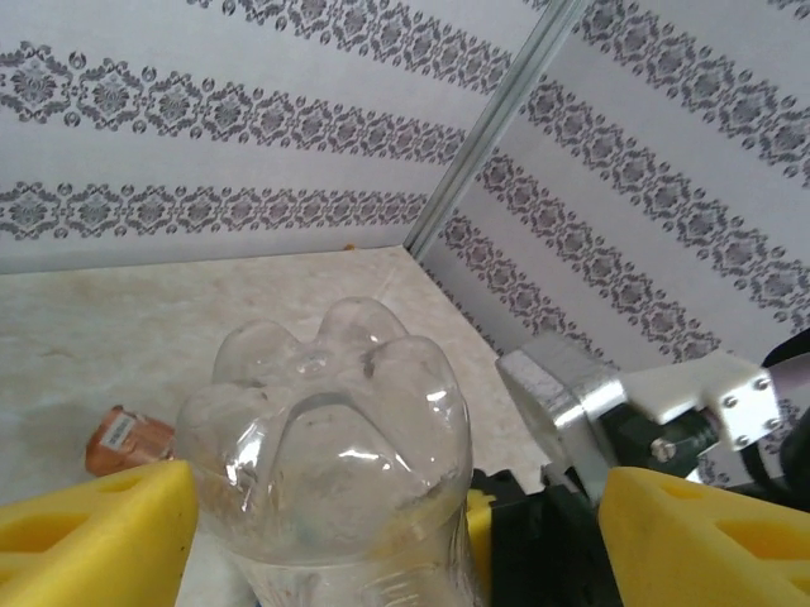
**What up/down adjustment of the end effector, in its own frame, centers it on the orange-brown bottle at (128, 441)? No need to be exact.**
19 centimetres down.

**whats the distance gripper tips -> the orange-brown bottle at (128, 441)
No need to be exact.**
37 centimetres.

